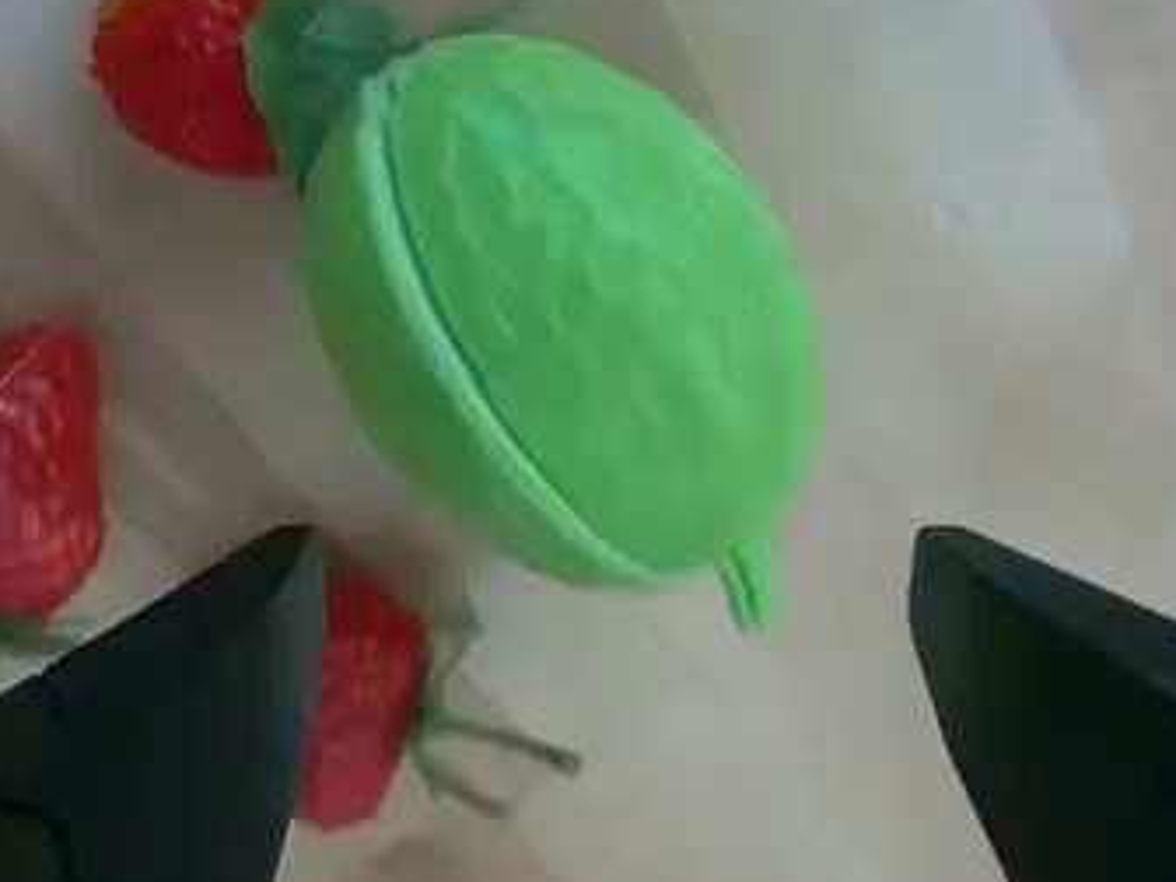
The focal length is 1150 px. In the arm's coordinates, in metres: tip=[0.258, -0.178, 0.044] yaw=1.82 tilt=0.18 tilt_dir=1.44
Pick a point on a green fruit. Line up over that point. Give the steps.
Green fruit: pixel (558, 285)
Going straight down, the gripper lands at: (624, 512)
Offset right in the picture ≈ -0.007 m
Offset up in the picture ≈ 0.025 m
Picture right, in the arm's axes = (cos(yaw), sin(yaw)) = (cos(1.82), sin(1.82)) = (-0.247, 0.969)
Picture up, in the arm's axes = (-sin(yaw), cos(yaw)) = (-0.969, -0.247)
Move = offset right · picture right + offset up · picture up = -0.007 · (-0.247, 0.969) + 0.025 · (-0.969, -0.247) = (-0.022, -0.013) m
Goal = tip + move = (0.258, -0.178) + (-0.022, -0.013) = (0.236, -0.191) m
Length of the move = √((-0.022)² + (-0.013)²) = 0.026 m
Lined up already (within 0.02 m)? 0.026 ≥ 0.02, so no
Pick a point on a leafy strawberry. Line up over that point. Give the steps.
Leafy strawberry: pixel (379, 712)
Going straight down, the gripper lands at: (624, 512)
Offset right in the picture ≈ -0.027 m
Offset up in the picture ≈ -0.037 m
Picture right, in the arm's axes = (cos(yaw), sin(yaw)) = (cos(1.82), sin(1.82)) = (-0.247, 0.969)
Picture up, in the arm's axes = (-sin(yaw), cos(yaw)) = (-0.969, -0.247)
Move = offset right · picture right + offset up · picture up = -0.027 · (-0.247, 0.969) + (-0.037) · (-0.969, -0.247) = (0.043, -0.017) m
Goal = tip + move = (0.258, -0.178) + (0.043, -0.017) = (0.301, -0.195) m
Length of the move = √(0.043² + (-0.017)²) = 0.046 m
Lined up already (within 0.02 m)? 0.046 ≥ 0.02, so no
